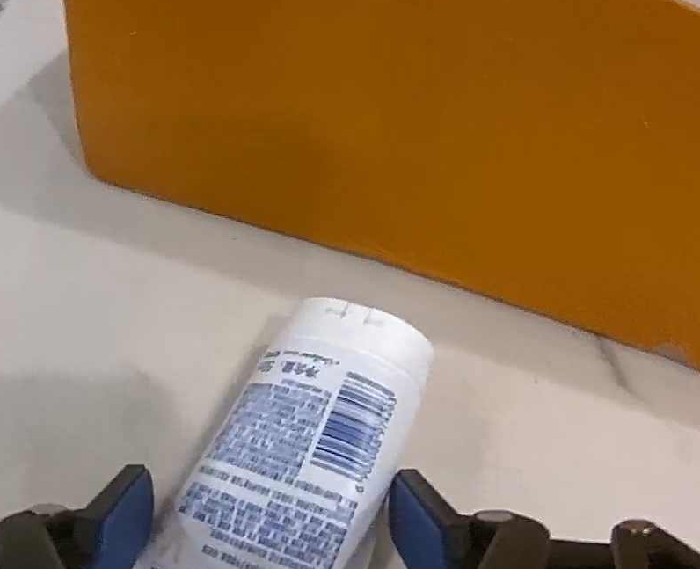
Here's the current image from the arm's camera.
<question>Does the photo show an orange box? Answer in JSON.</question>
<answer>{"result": true}</answer>
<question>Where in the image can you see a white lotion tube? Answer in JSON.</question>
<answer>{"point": [312, 431]}</answer>
